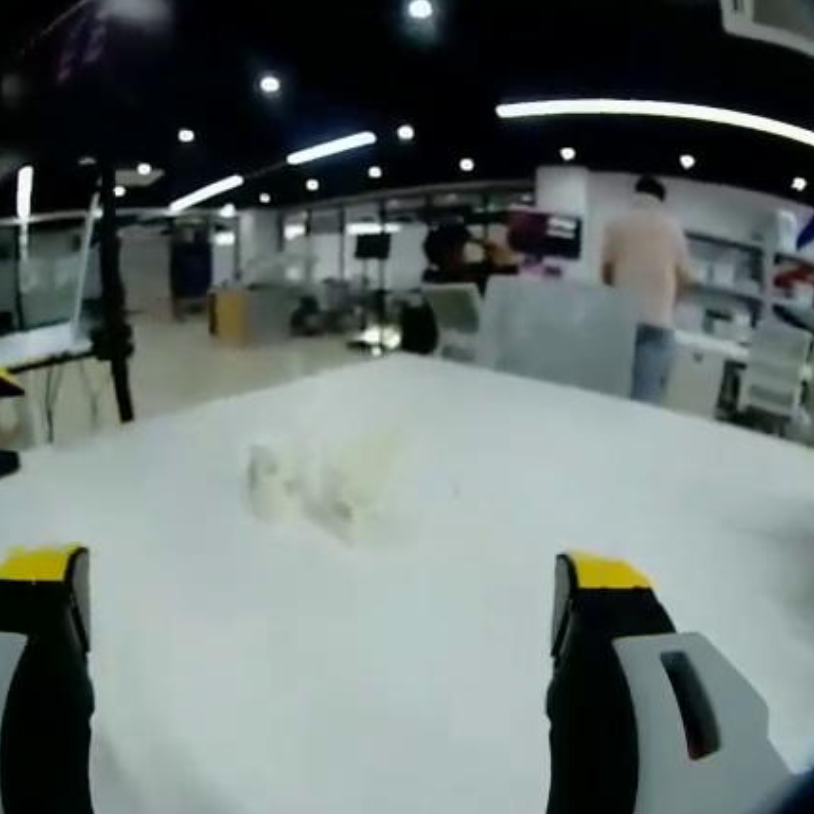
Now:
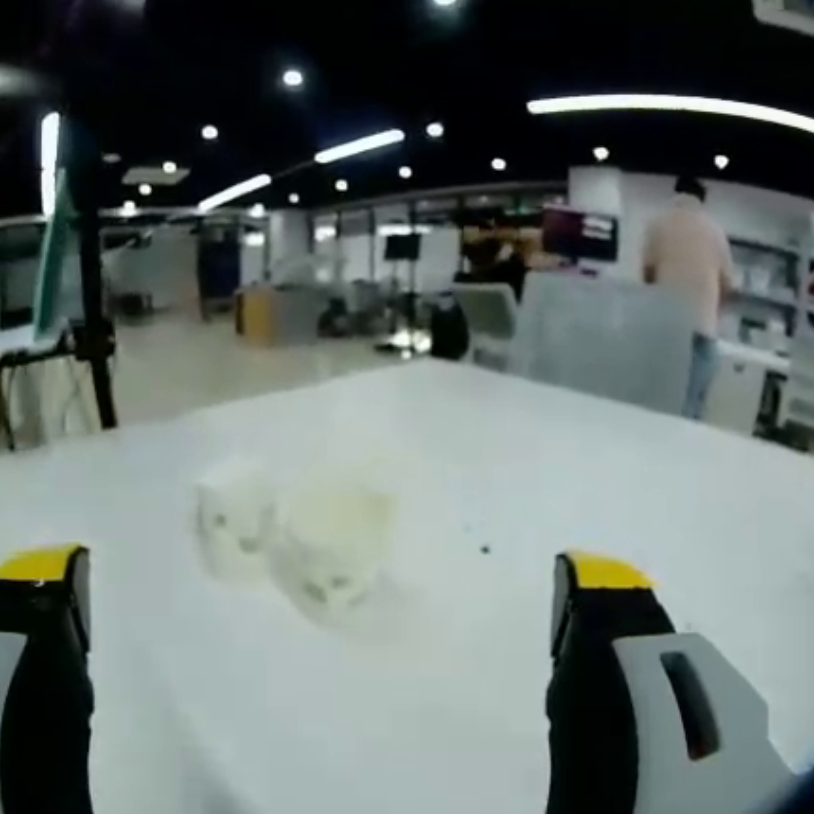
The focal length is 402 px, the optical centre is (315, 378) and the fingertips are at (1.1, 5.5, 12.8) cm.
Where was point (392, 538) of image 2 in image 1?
[380, 519]
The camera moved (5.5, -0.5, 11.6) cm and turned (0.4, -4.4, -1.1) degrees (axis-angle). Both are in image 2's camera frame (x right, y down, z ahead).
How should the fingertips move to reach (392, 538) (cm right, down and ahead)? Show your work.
In image 1: (380, 519)
Lens distortion: too large to triangulate
Depth by eye ~ 33.1 cm
Right of the camera ~ 6.8 cm
Down from the camera ~ 14.1 cm
From the fingertips = (right, down, depth) - fingertips = (6.8, 14.1, 33.1) - (1.1, 5.5, 12.8) = (5.7, 8.6, 20.3) cm
Between the fingers? no
